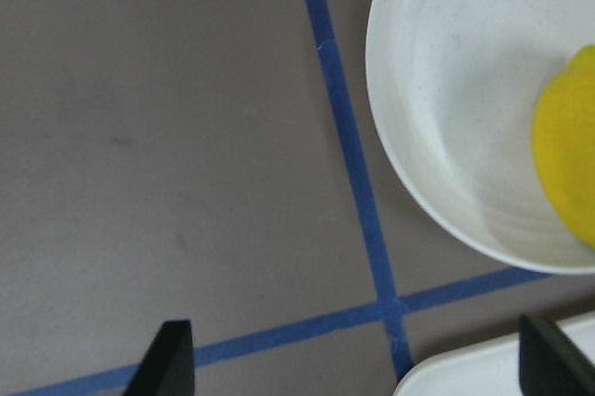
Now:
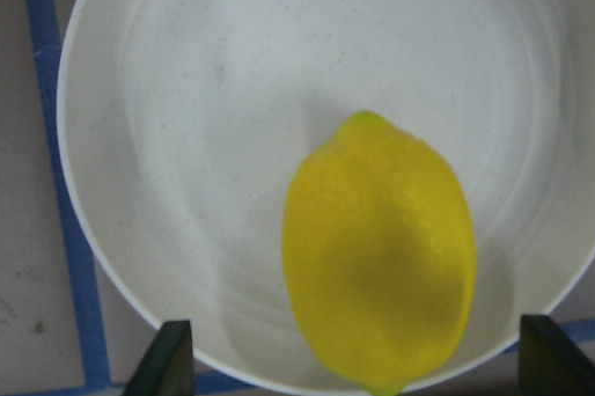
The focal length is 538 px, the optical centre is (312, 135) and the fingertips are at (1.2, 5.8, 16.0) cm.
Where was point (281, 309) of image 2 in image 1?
[528, 217]
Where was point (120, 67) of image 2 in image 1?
[390, 46]
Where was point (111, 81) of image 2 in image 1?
[386, 57]
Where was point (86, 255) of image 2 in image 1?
[369, 197]
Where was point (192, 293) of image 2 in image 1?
[462, 210]
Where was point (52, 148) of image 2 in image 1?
[338, 117]
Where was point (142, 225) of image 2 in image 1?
[418, 163]
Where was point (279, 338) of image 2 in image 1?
[531, 238]
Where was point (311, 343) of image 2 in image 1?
[573, 227]
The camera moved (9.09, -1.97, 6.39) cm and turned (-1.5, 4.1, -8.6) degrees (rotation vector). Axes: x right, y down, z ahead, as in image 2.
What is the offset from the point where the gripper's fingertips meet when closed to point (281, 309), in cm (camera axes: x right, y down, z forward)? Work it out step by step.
Match in image 1: (528, 217)
Lens distortion: small
With the camera's turn undone = (528, 217) rotated by (1.5, -4.1, 8.6) degrees = (471, 228)
Disparity in x = 471 - 281 = 190 px
Pixels from centre = 471 - 312 = 159 px
Depth = (focal length · move right - pixels from centre · move ahead) / disparity = (538 · 9.09 - 159 · 6.39) / 190 = (4890.42 - 1016.01) / 190 = 3874.41 / 190 = 20.4 cm
Right of the camera = (x - centre x) · depth / focal length = (281 - 312) · 20.4 / 538 = -1.2 cm
Down from the camera = (y - centre y) · depth / focal length = (309 - 135) · 20.4 / 538 = 6.6 cm
Offset = (right, down, depth) - fingertips = (-1.2, 6.6, 20.4) - (1.2, 5.8, 16.0) = (-2.4, 0.8, 4.4) cm
Between the fingers? no
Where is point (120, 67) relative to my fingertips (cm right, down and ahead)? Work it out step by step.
Match in image 1: (390, 46)
Lens distortion: small
With the camera's turn undone = (390, 46) rotated by (1.5, -4.1, 8.6) degrees = (365, 42)
Disparity in x = 365 - 120 = 245 px
Pixels from centre = 365 - 312 = 53 px
Depth = (focal length · move right - pixels from centre · move ahead) / disparity = (538 · 9.09 - 53 · 6.39) / 245 = (4890.42 - 338.67) / 245 = 4551.75 / 245 = 18.6 cm
Right of the camera = (x - centre x) · depth / focal length = (120 - 312) · 18.6 / 538 = -6.6 cm
Down from the camera = (y - centre y) · depth / focal length = (67 - 135) · 18.6 / 538 = -2.4 cm
Offset = (right, down, depth) - fingertips = (-6.6, -2.4, 18.6) - (1.2, 5.8, 16.0) = (-7.8, -8.2, 2.6) cm
Between the fingers? no
